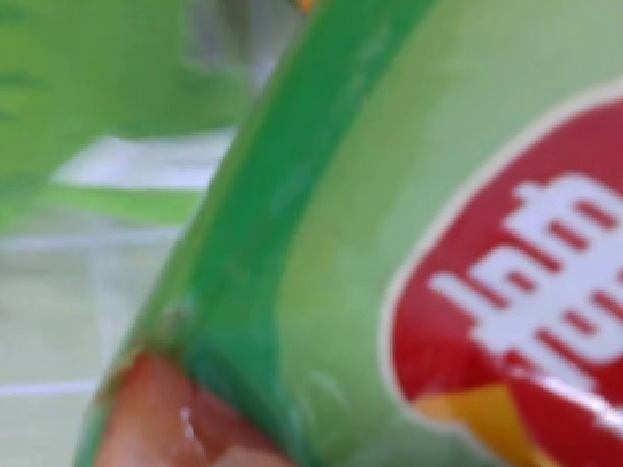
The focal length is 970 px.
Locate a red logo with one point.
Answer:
(411, 307)

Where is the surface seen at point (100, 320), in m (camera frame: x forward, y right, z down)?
(0.254, -0.056, 0.023)

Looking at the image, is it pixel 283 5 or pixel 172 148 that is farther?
pixel 283 5

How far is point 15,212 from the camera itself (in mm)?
187

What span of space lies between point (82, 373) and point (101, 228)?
0.039 m

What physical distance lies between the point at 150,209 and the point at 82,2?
59 mm

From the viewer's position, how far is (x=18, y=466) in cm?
25.6

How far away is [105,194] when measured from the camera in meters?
0.208

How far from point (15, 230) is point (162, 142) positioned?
0.230 ft

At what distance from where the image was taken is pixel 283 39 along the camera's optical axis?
0.821ft

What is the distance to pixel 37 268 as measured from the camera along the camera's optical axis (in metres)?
0.252

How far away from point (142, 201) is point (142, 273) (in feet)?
0.137

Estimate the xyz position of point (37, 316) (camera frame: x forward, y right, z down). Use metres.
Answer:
(0.253, -0.073, 0.022)

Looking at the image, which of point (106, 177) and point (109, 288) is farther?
point (109, 288)

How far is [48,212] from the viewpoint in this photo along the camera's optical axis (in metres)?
0.251

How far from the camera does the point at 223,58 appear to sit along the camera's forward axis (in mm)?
207

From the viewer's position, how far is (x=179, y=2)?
191 millimetres
